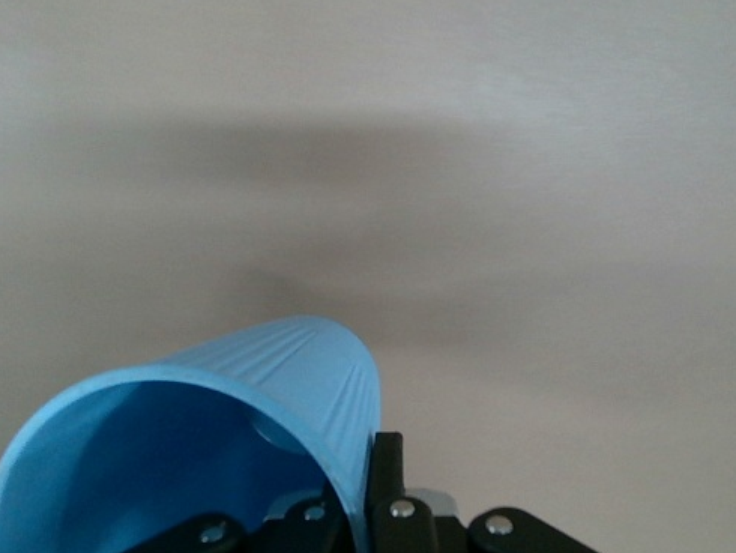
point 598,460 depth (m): 0.316
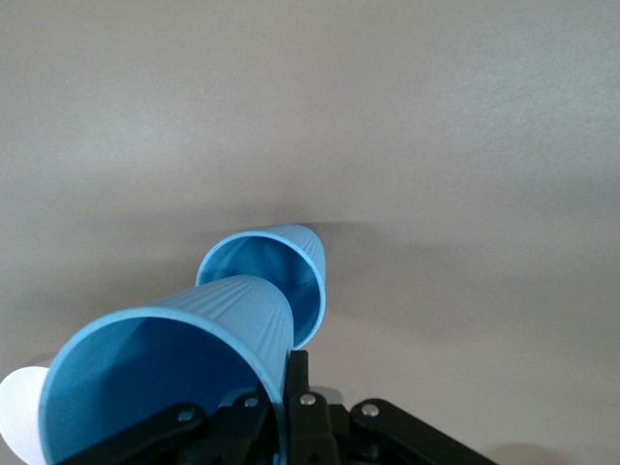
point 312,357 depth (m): 0.358
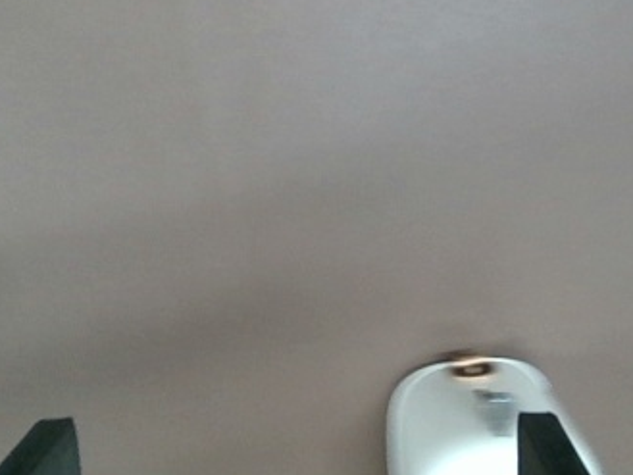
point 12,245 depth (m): 0.655
